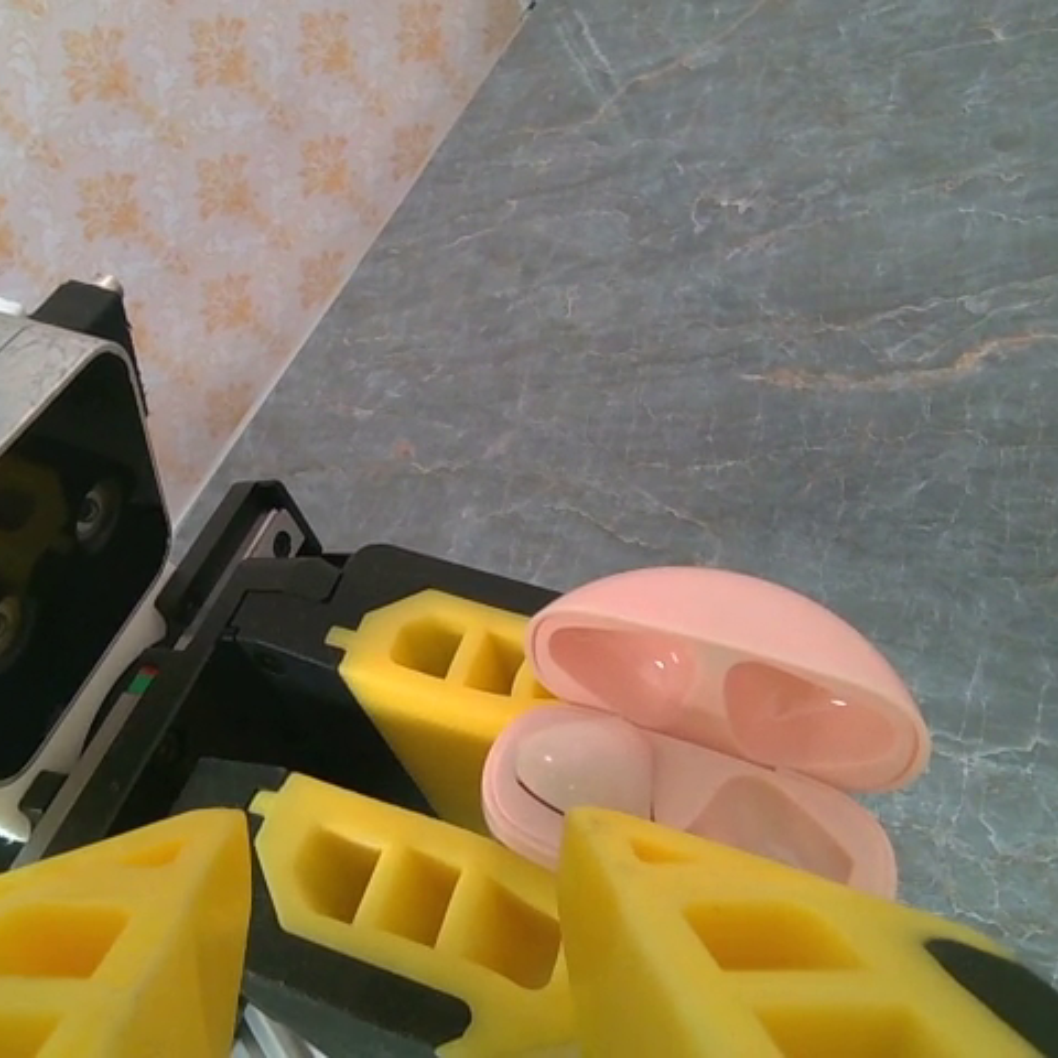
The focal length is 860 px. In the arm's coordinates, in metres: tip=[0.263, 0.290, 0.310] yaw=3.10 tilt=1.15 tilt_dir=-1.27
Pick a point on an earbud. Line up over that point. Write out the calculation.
Earbud: pixel (585, 761)
Going straight down, the gripper lands at: (497, 874)
Gap right in the image ≈ 0.012 m
Gap up in the image ≈ 0.013 m
Image right, in the arm's axes = (cos(yaw), sin(yaw)) = (cos(3.10), sin(3.10)) = (-0.999, 0.042)
Image up, in the arm's axes = (-sin(yaw), cos(yaw)) = (-0.042, -0.999)
Move = gap right × image right + gap up × image up = 0.012 × (-0.999, 0.042) + 0.013 × (-0.042, -0.999) = (-0.013, -0.012) m
Goal = tip + move = (0.263, 0.290) + (-0.013, -0.012) = (0.250, 0.278) m
Length of the move = √((-0.013)² + (-0.012)²) = 0.018 m
Lined up before the move (within 0.02 m)? 0.018 < 0.02, so yes
